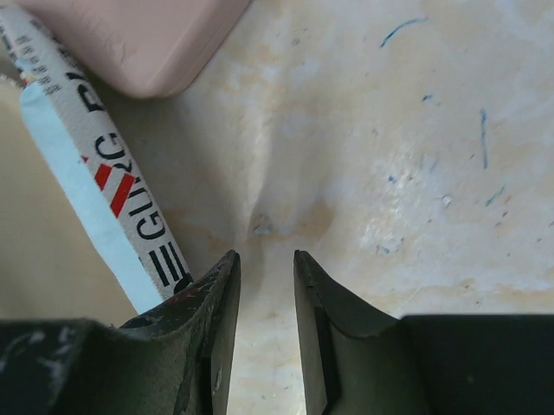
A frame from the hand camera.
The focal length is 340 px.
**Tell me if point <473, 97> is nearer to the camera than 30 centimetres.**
Yes.

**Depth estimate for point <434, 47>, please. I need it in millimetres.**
128 millimetres.

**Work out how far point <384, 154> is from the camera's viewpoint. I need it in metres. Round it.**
0.14 metres.

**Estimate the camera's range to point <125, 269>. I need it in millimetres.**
124 millimetres.

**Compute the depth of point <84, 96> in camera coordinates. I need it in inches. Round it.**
5 inches.

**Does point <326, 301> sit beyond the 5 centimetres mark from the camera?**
Yes.

